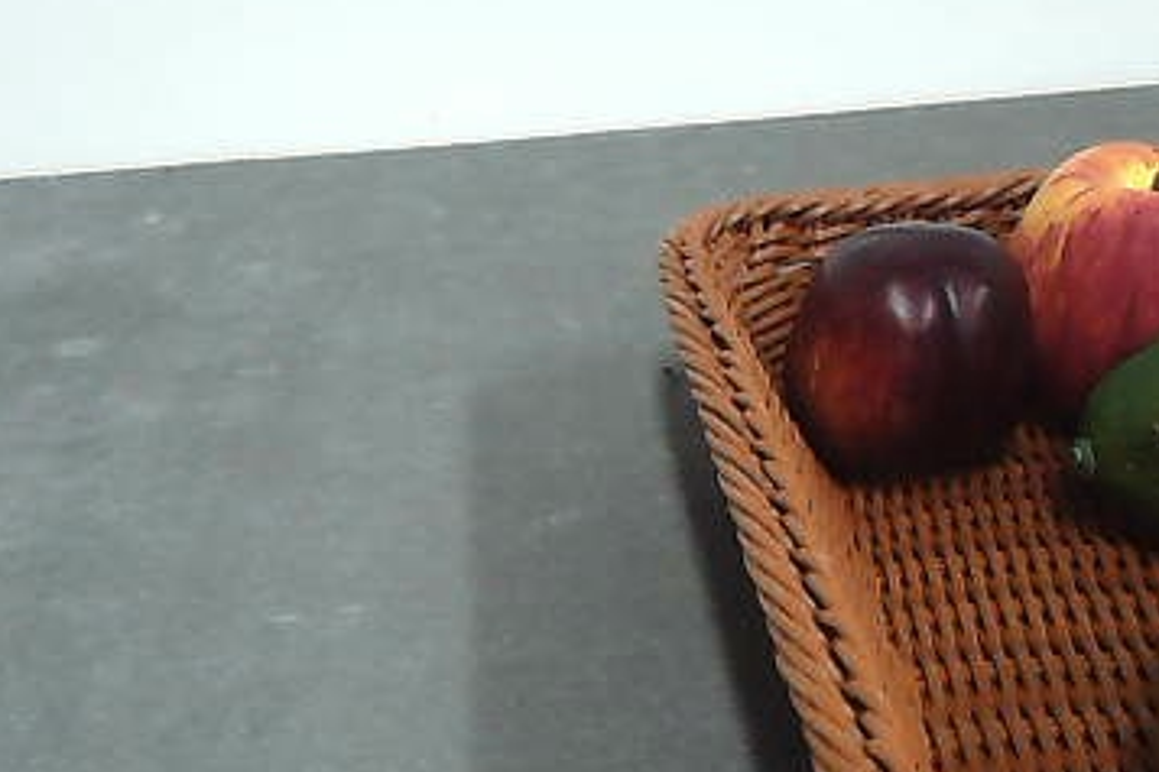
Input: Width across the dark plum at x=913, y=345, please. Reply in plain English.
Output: I'd estimate 0.06 m.
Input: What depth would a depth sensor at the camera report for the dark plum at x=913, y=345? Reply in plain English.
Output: It's 0.35 m away.
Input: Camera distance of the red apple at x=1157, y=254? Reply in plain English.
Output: Roughly 0.36 m.
